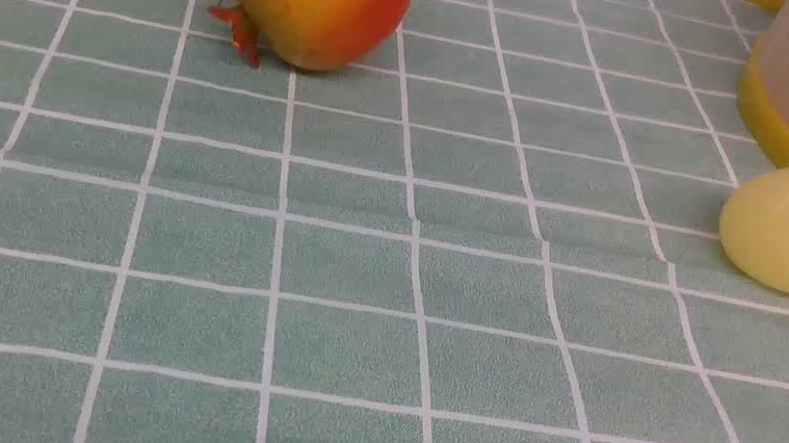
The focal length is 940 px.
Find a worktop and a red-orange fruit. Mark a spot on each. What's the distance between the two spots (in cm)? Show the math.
Worktop: pixel (72, 380), depth ~ 25.1 cm
Red-orange fruit: pixel (321, 10), depth ~ 34.9 cm
Gap in the image plane ~ 15.2 cm
Depth gap = 34.9 - 25.1 = 9.8 cm
Straight-line distance = sqrt(gap in the image plane**2 + depth gap**2) = sqrt(15.2**2 + 9.8**2) = 18.1 cm
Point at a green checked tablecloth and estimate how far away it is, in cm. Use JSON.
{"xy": [124, 380], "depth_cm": 25.4}
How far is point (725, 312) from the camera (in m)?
0.325
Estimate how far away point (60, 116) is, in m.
0.332
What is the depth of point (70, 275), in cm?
27.8
